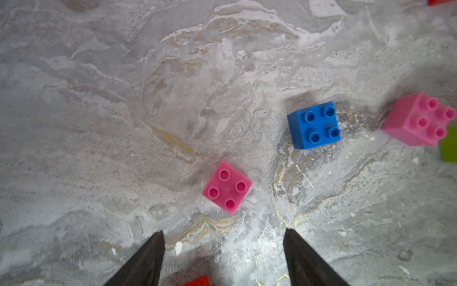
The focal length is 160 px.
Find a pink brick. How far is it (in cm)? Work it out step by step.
Location: (226, 190)
Edge pixels: (216, 204), (238, 171)
Span in pixels = sqrt((238 - 216)^2 + (204 - 171)^2) = 40 px
True span: about 3.1 cm
Depth = focal length * true span / span in pixels = 160 * 3.1 / 40 = 12.4 cm
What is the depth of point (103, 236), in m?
0.151
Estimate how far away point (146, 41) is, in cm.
14.9
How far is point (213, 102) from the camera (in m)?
0.150
